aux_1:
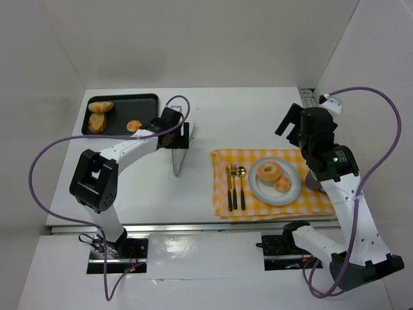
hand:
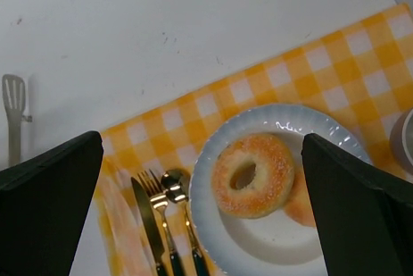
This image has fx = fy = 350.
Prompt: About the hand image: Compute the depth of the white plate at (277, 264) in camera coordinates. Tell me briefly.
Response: The white plate at (277, 264) sits about 38.2 centimetres away.

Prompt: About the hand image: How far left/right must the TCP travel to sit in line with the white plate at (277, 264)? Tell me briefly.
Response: Something like 7.6 centimetres right.

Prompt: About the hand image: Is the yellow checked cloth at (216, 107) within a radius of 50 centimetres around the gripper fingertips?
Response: Yes.

